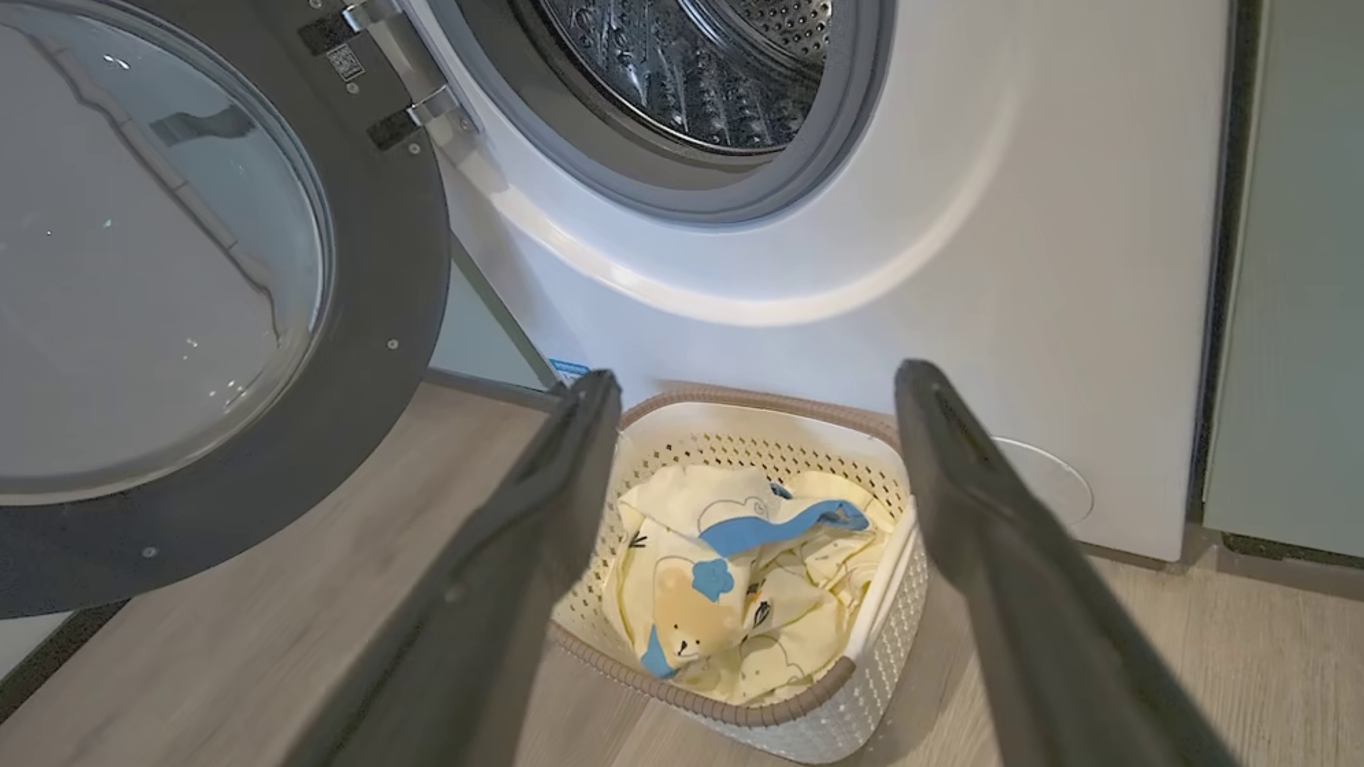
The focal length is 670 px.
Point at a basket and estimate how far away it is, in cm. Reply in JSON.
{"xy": [704, 426], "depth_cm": 59.6}
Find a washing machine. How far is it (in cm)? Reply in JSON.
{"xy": [955, 93], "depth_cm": 32.0}
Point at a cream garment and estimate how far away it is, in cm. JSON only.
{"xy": [747, 563], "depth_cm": 45.6}
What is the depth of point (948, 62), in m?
0.312
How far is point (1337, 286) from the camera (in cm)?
28.1
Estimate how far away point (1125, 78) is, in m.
0.266
